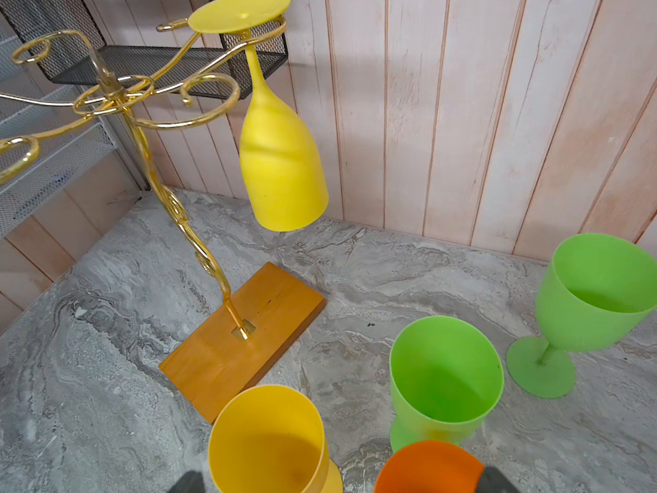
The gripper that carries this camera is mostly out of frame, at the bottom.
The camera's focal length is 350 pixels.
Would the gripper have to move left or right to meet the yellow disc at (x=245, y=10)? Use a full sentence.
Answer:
Relative to the end effector, the yellow disc at (x=245, y=10) falls on the left.
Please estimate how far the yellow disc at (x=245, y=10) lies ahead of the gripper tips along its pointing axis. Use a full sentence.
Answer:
Looking down the gripper's axis, the fingertips are behind the yellow disc at (x=245, y=10) by 9.8 in.
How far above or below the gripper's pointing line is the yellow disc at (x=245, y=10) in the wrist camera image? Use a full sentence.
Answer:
Measured in the wrist cam image, the yellow disc at (x=245, y=10)'s vertical distance from the end effector's aim line is 5.7 in up.
